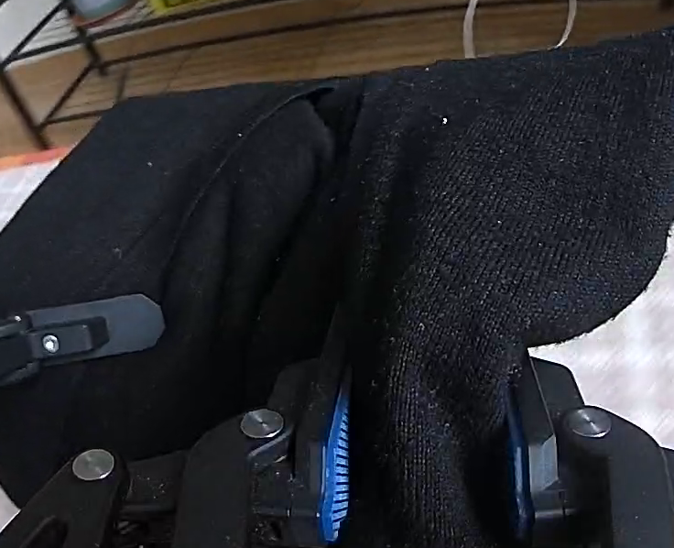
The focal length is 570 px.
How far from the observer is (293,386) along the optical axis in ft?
0.304

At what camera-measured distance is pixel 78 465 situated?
7.5 centimetres

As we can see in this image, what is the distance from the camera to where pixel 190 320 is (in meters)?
0.164

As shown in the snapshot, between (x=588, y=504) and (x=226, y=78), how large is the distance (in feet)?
3.907

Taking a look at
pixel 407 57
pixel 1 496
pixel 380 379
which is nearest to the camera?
pixel 380 379

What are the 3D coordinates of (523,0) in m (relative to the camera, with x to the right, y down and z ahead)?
(0.362, -0.536, 0.966)

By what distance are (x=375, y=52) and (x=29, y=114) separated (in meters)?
0.809

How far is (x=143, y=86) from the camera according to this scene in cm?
122.6

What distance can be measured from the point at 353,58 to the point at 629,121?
102.3 centimetres

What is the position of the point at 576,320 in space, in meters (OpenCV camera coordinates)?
(0.044, 0.010, 0.097)

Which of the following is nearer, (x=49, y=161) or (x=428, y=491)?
(x=428, y=491)

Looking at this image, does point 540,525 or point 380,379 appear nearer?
point 540,525

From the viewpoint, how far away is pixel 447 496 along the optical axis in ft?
0.268

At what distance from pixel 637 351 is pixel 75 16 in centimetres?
119.0

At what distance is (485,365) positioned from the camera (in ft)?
0.292

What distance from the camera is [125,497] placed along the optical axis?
73mm

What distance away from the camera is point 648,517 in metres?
0.056

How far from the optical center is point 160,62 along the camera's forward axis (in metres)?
1.267

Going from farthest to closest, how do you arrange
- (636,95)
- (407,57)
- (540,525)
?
(407,57), (636,95), (540,525)

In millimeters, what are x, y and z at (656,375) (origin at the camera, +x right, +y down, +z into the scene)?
(159, 58, 251)

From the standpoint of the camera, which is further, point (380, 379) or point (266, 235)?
point (266, 235)

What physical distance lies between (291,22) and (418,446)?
126.1cm
